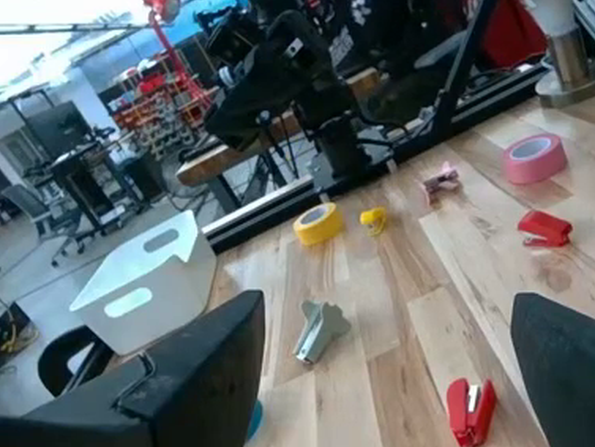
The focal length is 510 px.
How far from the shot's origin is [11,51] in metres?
4.64

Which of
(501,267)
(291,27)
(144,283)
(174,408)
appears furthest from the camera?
(144,283)

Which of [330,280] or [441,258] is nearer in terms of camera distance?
[441,258]

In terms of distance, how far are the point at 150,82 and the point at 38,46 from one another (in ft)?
3.11

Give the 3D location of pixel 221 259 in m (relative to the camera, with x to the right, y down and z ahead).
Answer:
(-0.110, 0.054, 0.773)

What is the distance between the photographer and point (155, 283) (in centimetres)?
60.0

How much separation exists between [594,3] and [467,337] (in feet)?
1.71

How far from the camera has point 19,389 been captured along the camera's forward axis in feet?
10.79

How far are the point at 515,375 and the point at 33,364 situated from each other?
12.721ft

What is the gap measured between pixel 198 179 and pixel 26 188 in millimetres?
3698

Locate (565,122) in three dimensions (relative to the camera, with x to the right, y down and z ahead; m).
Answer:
(0.317, -0.120, 0.575)

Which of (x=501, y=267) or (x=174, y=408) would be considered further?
(x=501, y=267)

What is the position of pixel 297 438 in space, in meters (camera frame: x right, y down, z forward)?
(0.001, 0.149, 0.352)

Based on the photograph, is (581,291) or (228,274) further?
(228,274)

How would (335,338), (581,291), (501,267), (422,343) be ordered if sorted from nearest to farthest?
(581,291)
(422,343)
(501,267)
(335,338)

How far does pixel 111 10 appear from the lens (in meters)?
4.67

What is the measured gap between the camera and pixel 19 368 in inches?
143.68

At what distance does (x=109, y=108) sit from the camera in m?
4.84

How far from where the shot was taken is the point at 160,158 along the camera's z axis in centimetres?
497.0

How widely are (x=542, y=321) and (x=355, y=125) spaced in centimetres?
67.7

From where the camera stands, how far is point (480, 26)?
0.67 meters

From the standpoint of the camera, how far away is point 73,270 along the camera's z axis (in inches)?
197.26

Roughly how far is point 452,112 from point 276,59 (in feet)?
1.02
